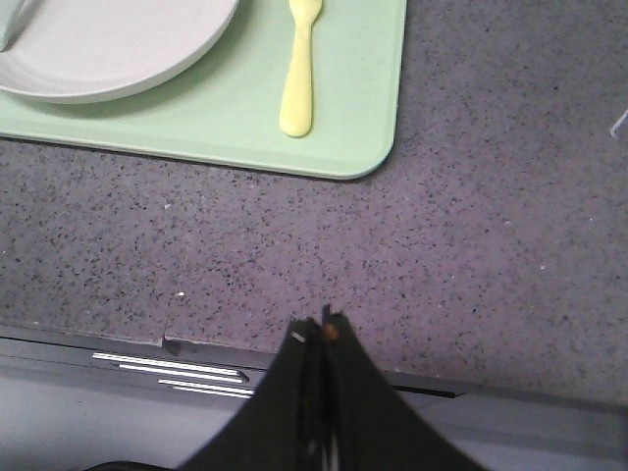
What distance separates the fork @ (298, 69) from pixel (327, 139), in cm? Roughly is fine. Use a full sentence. The fork @ (298, 69) and pixel (327, 139) are 6 cm apart.
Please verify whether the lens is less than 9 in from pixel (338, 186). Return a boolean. false
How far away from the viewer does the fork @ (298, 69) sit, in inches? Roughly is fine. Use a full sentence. In camera coordinates, the fork @ (298, 69) has a depth of 14 in.
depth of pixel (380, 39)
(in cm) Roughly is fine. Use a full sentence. The camera sees pixel (380, 39) at a depth of 37 cm.
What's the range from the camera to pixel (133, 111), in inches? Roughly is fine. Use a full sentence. From where the picture was taken, pixel (133, 111) is about 13 in away.
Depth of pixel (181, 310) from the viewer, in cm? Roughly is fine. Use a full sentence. Along the camera's viewing axis, pixel (181, 310) is 28 cm out.
